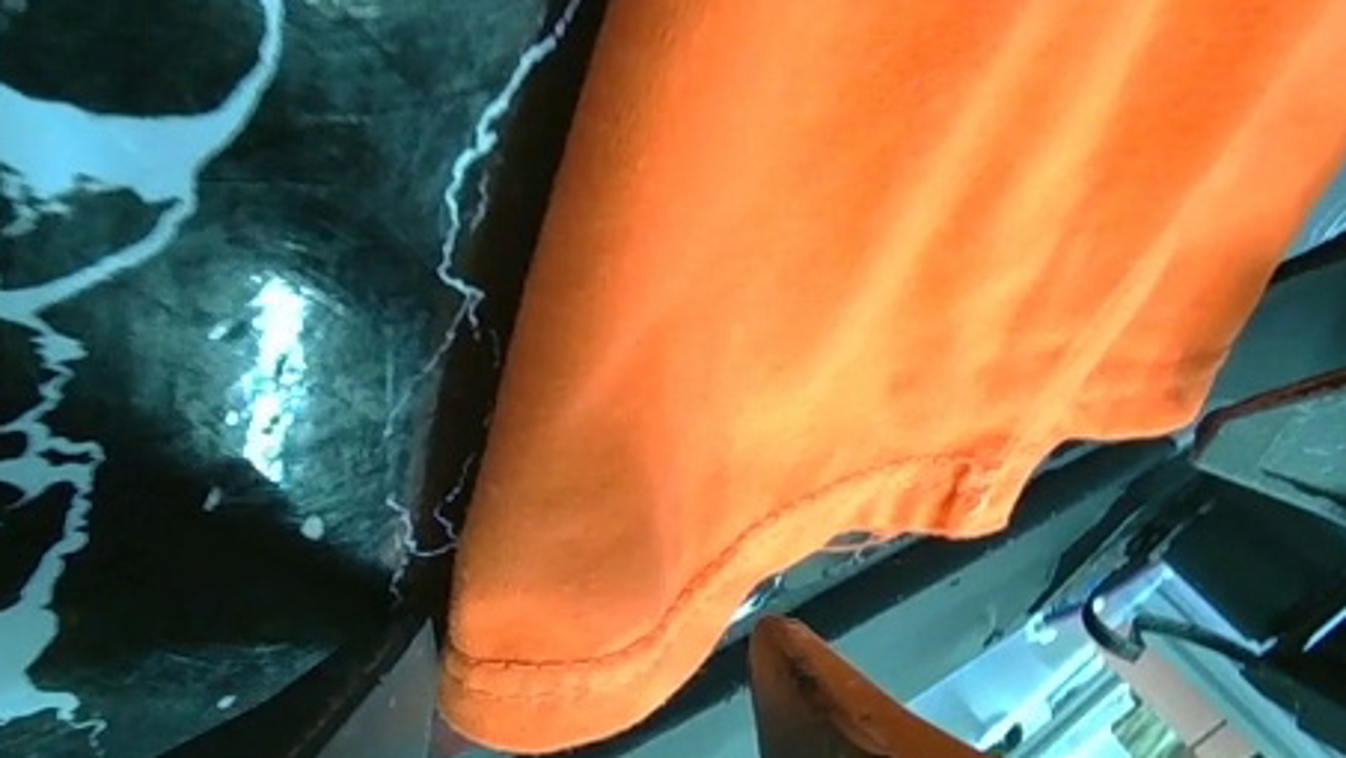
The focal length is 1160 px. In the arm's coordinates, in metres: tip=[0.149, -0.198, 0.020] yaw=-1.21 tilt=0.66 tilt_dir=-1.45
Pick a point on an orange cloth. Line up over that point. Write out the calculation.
Orange cloth: at (993, 54)
Where the gripper would land: (578, 630)
Offset right in the picture ~ 0.052 m
Offset up in the picture ~ 0.064 m
Picture right, in the arm's axes = (cos(yaw), sin(yaw)) = (cos(-1.21), sin(-1.21)) = (0.353, -0.936)
Picture up, in the arm's axes = (-sin(yaw), cos(yaw)) = (0.936, 0.353)
Move = offset right * picture right + offset up * picture up = 0.052 * (0.353, -0.936) + 0.064 * (0.936, 0.353) = (0.078, -0.026) m
Target = tip + move = (0.149, -0.198) + (0.078, -0.026) = (0.227, -0.224) m
Distance to move = sqrt(0.078**2 + (-0.026)**2) = 0.082 m
Lined up before the move (within 0.02 m)? 0.082 >= 0.02, so no
